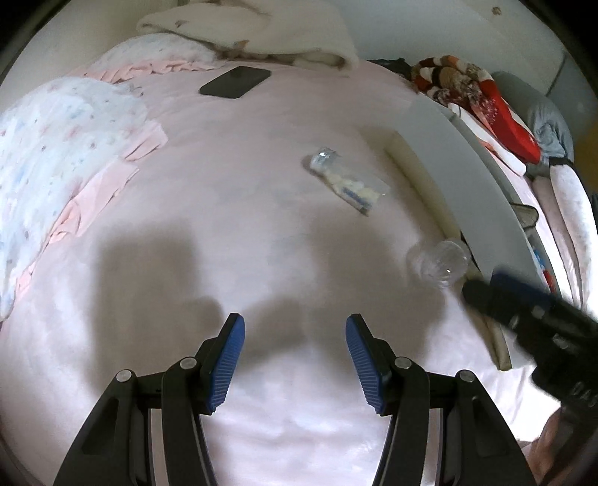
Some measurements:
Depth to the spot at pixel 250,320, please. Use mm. Approx. 156 millimetres
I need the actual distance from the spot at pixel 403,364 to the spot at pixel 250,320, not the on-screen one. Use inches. Approx. 4.3 inches
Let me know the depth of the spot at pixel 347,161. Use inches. Approx. 9.0 inches
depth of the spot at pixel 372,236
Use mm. Approx. 211 millimetres
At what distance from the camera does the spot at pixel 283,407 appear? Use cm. Approx. 13.1 centimetres
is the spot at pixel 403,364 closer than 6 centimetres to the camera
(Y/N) N
